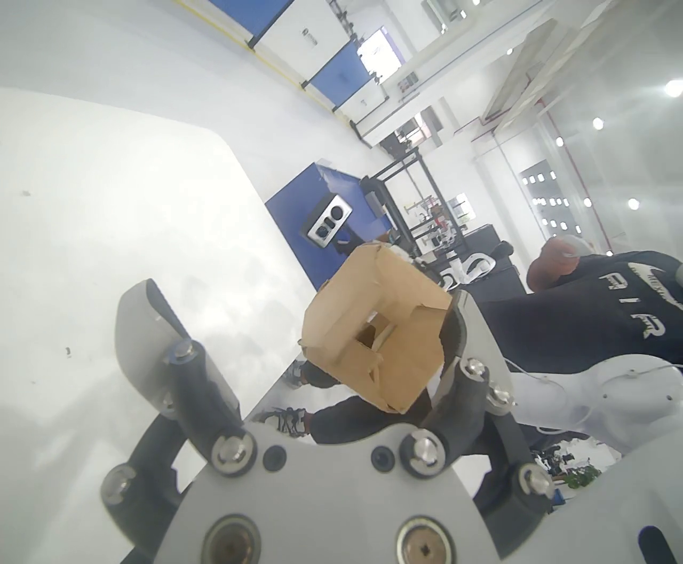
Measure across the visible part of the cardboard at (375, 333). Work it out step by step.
True size ≈ 8.3 cm
Edges: (340, 382), (420, 272)
Size in pixels = √((420 - 340)² + (382 - 272)²) = 136 px
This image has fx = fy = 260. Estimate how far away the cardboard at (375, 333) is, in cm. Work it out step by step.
Depth = focal length × true size / size in pixels = 260 × 8.3 / 136 = 15.9 cm
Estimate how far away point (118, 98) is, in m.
1.308
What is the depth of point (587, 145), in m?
4.794
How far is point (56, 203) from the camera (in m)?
0.311
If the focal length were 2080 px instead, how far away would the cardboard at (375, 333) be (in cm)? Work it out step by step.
Depth = focal length × true size / size in pixels = 2080 × 8.3 / 136 = 126.9 cm
